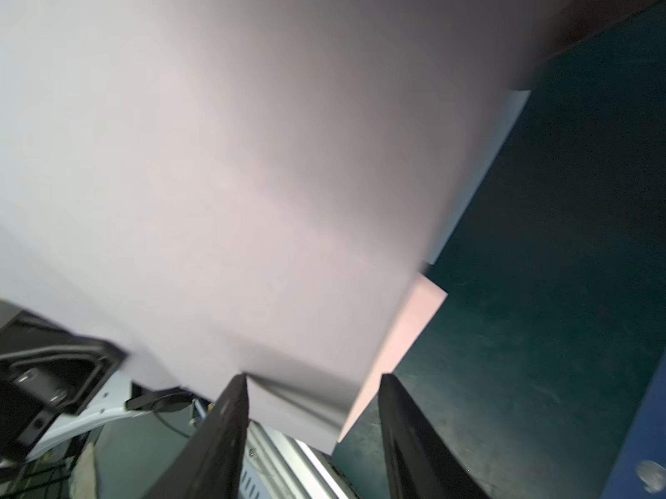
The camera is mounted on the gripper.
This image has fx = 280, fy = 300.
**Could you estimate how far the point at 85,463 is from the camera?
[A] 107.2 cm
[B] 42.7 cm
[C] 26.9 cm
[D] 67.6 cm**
D

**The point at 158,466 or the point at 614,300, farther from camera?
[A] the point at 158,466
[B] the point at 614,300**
A

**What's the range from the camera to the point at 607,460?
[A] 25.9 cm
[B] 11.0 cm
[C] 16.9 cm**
A

